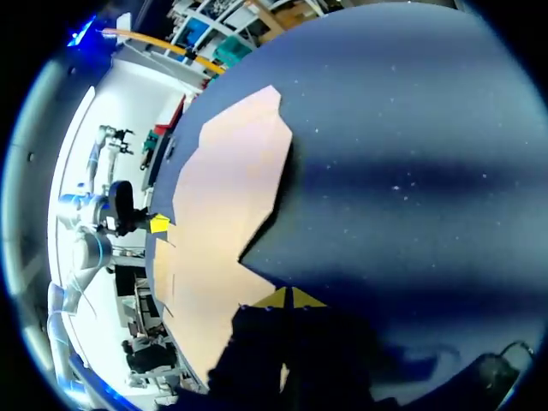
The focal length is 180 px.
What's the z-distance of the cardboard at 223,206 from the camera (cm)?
~17.1 cm
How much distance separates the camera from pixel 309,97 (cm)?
~12.7 cm
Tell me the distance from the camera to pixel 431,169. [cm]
~6.6 cm
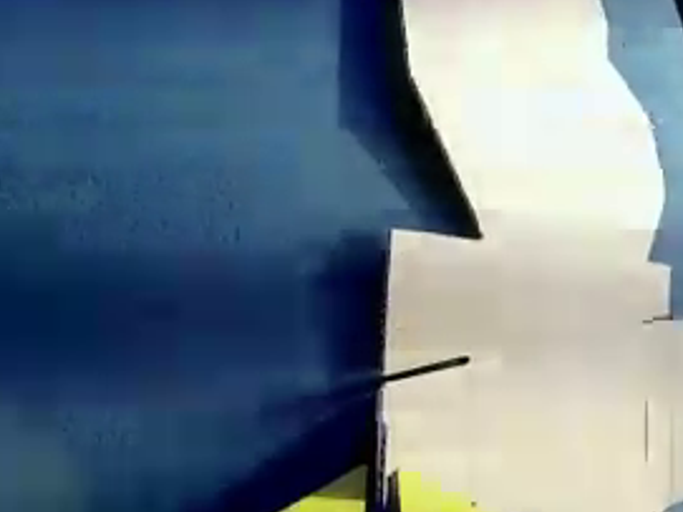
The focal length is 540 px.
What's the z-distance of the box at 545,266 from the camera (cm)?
~19.8 cm
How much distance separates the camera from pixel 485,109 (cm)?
~18.2 cm
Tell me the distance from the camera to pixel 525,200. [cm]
~19.4 cm
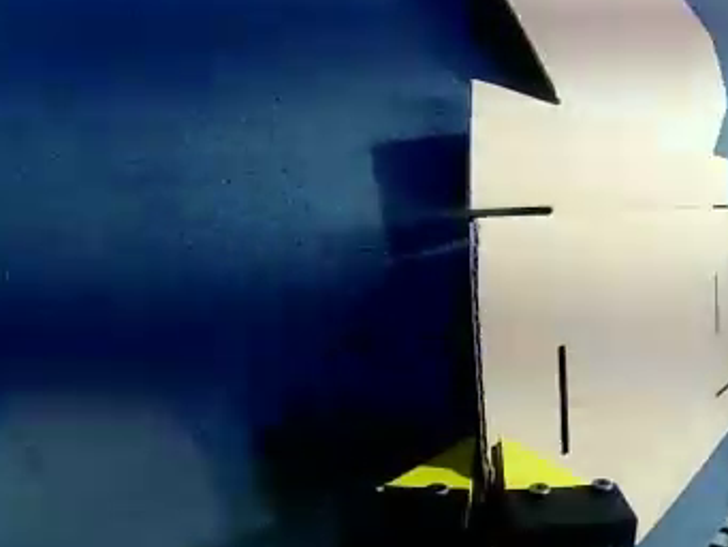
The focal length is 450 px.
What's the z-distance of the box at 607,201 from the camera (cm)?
~16.5 cm
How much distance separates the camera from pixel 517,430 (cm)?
~13.8 cm
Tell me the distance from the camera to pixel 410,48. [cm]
~12.7 cm
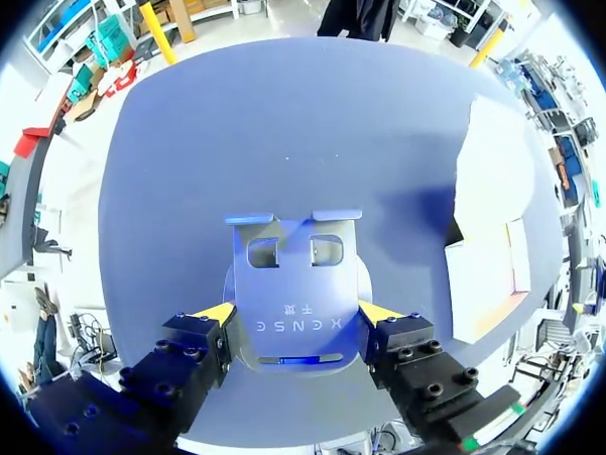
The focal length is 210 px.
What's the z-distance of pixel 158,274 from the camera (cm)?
~21.6 cm
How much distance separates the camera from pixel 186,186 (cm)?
~23.7 cm
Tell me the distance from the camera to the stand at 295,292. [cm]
~9.6 cm
